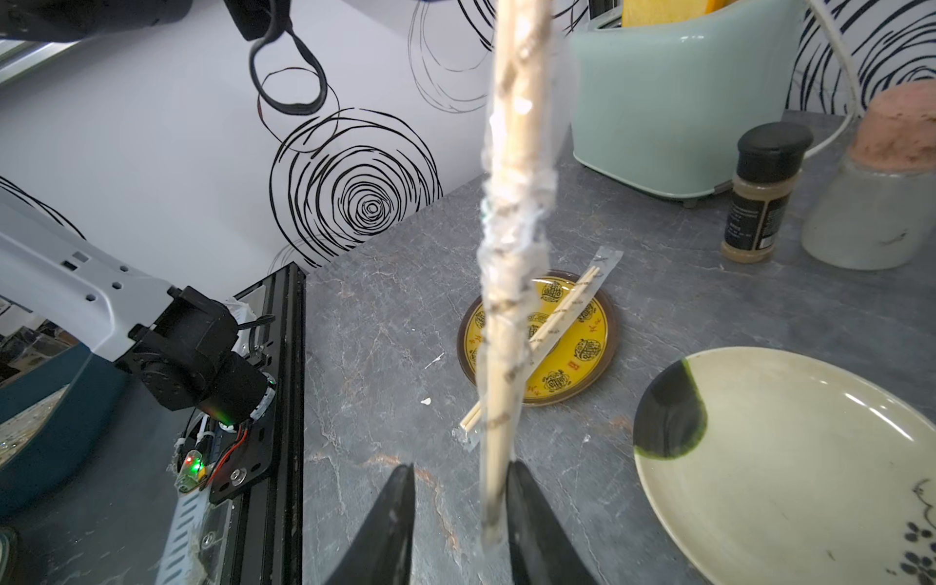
1. How far in the gripper's pointing direction does the toaster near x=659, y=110 lie beyond the fingertips?
0.303 meters.
2. How far must the fingertips go to be at the yellow plate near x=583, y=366?
0.217 meters.
3. Can you confirm the toaster lies to the right of the end effector?
Yes.
